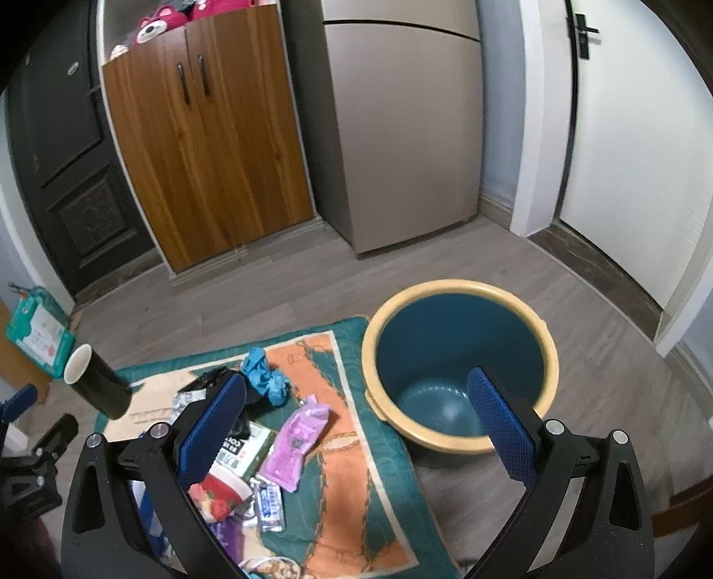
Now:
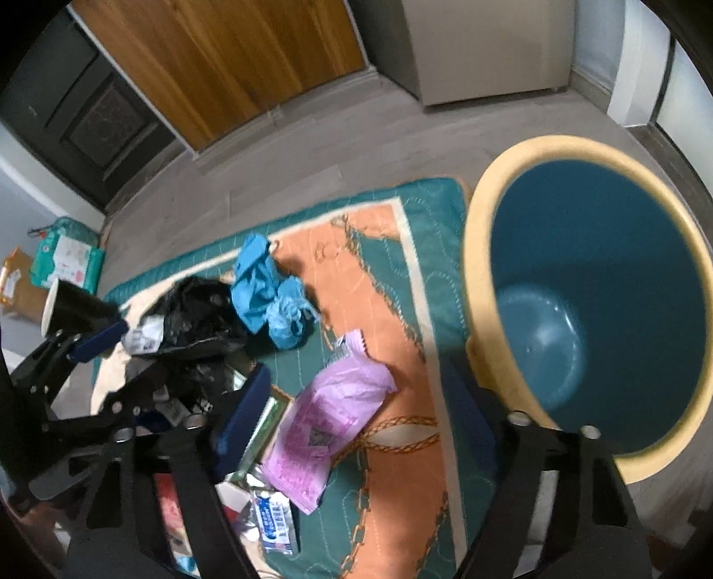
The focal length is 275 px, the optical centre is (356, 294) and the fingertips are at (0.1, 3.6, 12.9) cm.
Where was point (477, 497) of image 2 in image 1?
[386, 470]
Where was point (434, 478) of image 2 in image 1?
[360, 463]
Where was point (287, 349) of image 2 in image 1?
[276, 406]
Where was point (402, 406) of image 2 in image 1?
[338, 428]
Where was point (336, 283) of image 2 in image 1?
[300, 374]
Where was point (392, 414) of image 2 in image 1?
[333, 433]
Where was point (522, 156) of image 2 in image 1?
[398, 301]
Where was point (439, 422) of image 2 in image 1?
[358, 433]
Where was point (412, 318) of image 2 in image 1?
[340, 387]
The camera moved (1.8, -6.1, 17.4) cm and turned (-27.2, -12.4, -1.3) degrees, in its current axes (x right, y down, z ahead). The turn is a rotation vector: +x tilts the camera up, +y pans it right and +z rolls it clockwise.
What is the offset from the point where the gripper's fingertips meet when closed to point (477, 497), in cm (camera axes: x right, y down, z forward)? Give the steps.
Same point in image 1: (386, 470)
Lens distortion: too large to triangulate
Estimated depth ≈ 11.5 cm
Right of the camera ≈ 7.0 cm
Down from the camera ≈ 11.7 cm
From the fingertips = (right, down, depth) − fingertips = (7.0, 11.7, 11.5) − (0.1, 3.6, 12.9) = (6.9, 8.1, -1.4) cm
Between the fingers? no
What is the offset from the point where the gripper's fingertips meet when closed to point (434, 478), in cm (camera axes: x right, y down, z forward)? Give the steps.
Same point in image 1: (360, 463)
Lens distortion: significant, but it mostly cancels in the depth
Corrected for the turn = (360, 463) rotated by (27.2, 12.4, 1.3) degrees = (415, 317)
Disparity in y = 317 − 478 = -161 px
Pixels from centre = 317 − 294 = 23 px
Depth = (focal length × move down − pixels from centre × move ahead) / disparity = (275 × (-6.1) − 23 × 17.4) / (-161) = (-1677.5 − 400.2) / (-161) = -2077.7 / (-161) = 12.9 cm
Right of the camera ≈ 4.5 cm
Down from the camera ≈ 10.7 cm
From the fingertips = (right, down, depth) − fingertips = (4.5, 10.7, 12.9) − (0.1, 3.6, 12.9) = (4.4, 7.1, 0.0) cm
Between the fingers? no
